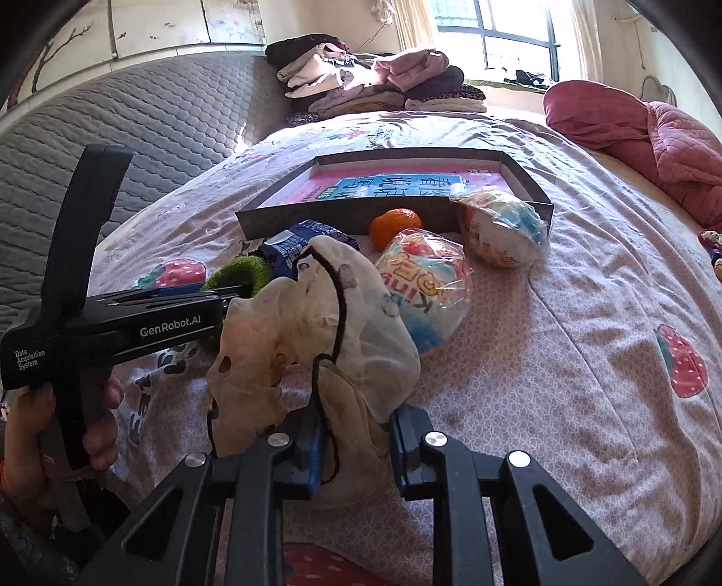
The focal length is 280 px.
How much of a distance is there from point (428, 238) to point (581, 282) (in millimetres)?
128

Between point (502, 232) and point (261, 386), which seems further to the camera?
point (502, 232)

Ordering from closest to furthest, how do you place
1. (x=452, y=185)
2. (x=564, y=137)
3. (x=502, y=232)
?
(x=502, y=232)
(x=452, y=185)
(x=564, y=137)

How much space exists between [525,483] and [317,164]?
0.47 metres

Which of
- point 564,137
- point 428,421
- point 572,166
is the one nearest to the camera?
point 428,421

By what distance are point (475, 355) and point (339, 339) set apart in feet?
0.26

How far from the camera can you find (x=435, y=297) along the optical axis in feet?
0.37

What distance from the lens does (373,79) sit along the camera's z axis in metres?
1.01

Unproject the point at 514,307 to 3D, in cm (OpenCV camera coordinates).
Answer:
(9.4, -0.5, 14.8)

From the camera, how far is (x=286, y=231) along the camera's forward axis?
0.685 feet

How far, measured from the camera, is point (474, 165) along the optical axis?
34.1cm

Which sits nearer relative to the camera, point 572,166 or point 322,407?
point 322,407

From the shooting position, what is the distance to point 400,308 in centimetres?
11.2

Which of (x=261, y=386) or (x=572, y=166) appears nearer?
(x=261, y=386)

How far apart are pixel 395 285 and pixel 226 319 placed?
71 mm

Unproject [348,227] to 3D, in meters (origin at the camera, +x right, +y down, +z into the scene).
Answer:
(-0.009, -0.076, 0.233)

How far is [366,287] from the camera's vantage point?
9.4cm

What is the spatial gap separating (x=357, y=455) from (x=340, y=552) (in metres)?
0.04

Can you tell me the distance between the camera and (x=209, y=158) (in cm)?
78.3

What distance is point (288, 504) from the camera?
0.09 metres

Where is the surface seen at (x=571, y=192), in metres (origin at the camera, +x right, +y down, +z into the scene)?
(0.275, -0.160, 0.253)

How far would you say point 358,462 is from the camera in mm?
87

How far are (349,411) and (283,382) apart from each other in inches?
2.58
